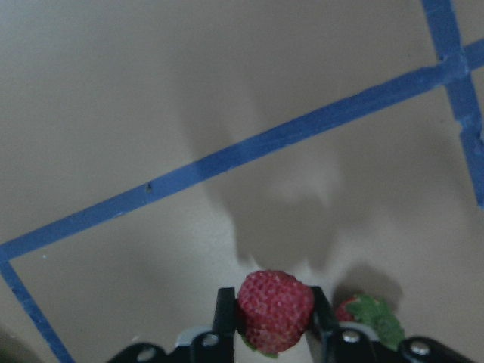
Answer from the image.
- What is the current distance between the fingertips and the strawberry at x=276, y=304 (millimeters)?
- 29 mm
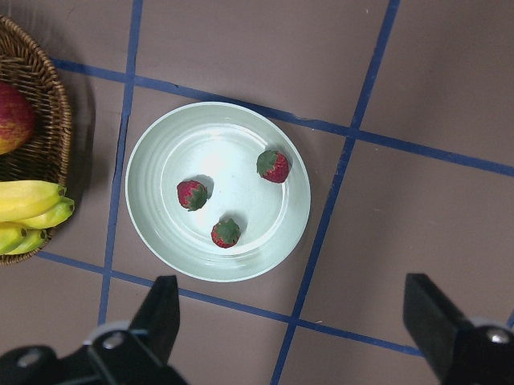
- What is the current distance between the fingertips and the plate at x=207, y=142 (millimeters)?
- 262 mm
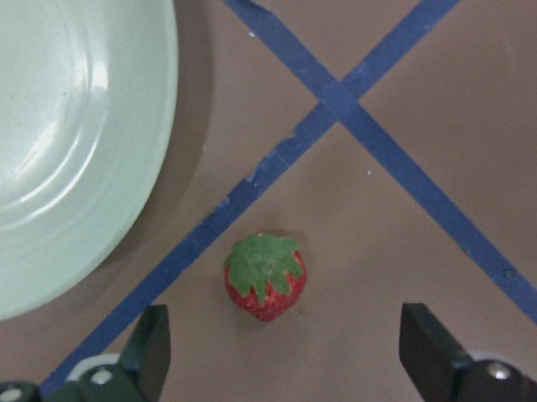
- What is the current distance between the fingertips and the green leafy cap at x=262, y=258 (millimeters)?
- 27 mm
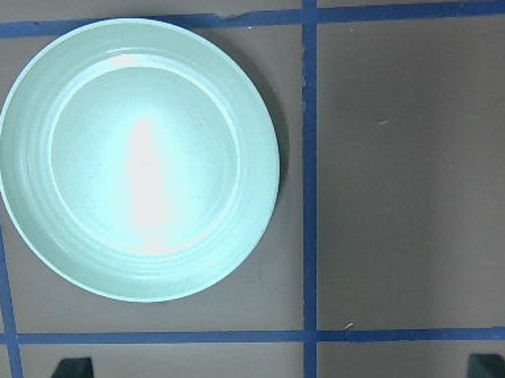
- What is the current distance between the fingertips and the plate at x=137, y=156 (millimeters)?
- 305 mm
